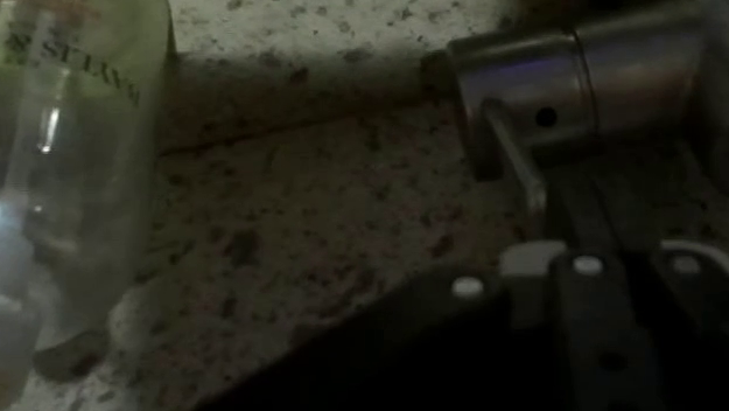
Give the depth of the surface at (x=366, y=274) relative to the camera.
30.4 centimetres.
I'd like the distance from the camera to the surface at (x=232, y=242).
32.4 centimetres.
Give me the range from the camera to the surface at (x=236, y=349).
29.4 centimetres.
